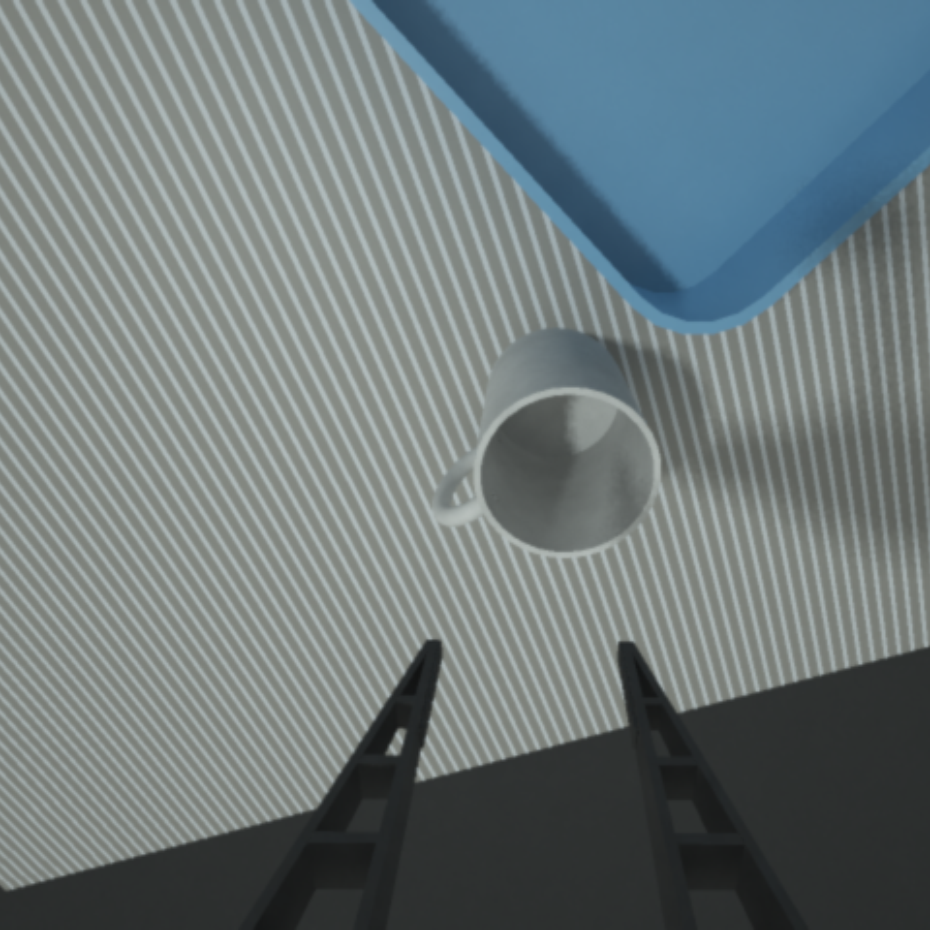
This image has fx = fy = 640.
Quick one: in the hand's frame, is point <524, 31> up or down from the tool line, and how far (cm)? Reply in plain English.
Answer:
Aligning the fingers with point <524, 31>, as seen in the wrist camera, takes a vertical move of 19.0cm up.
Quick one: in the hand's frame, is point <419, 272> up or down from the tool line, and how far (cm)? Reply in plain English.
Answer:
Aligning the fingers with point <419, 272>, as seen in the wrist camera, takes a vertical move of 7.9cm up.
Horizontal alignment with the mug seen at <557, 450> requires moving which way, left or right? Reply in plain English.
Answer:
Aligning the TCP with the mug seen at <557, 450> requires a shift to the right.
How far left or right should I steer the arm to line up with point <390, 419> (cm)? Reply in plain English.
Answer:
Seen from the wrist camera, point <390, 419> is offset from the fingertips by 8.7cm left.
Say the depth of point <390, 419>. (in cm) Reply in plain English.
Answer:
Point <390, 419> appears at a camera distance of 38.6cm.
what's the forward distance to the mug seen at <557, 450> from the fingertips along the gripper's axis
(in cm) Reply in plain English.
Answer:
Ignoring sideways offset, the mug seen at <557, 450> is ahead of the fingertips along the gripper's pointing direction by 22.3cm.
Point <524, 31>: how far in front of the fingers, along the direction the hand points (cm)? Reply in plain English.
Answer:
The approach depth from the fingertips to point <524, 31> is about 21.7cm.
